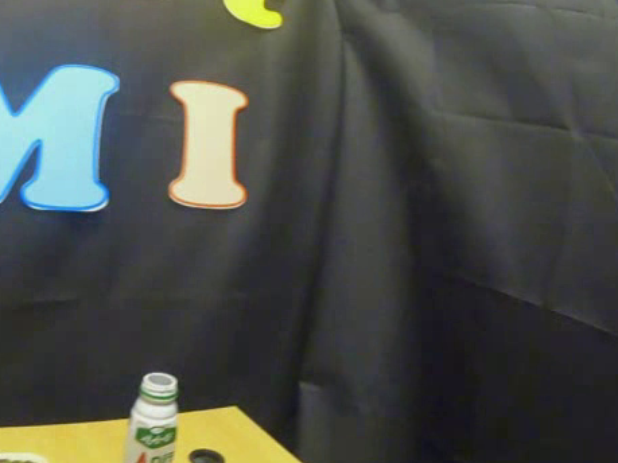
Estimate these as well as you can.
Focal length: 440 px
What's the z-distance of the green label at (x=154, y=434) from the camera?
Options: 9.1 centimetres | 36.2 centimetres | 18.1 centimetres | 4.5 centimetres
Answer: 36.2 centimetres
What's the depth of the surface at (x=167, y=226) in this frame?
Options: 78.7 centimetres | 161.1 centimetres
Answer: 78.7 centimetres
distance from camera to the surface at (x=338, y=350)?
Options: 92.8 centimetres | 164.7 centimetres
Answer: 92.8 centimetres
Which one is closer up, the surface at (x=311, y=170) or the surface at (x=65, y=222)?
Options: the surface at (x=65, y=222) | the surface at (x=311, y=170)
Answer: the surface at (x=65, y=222)
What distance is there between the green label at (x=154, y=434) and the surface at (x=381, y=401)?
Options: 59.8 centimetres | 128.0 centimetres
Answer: 59.8 centimetres
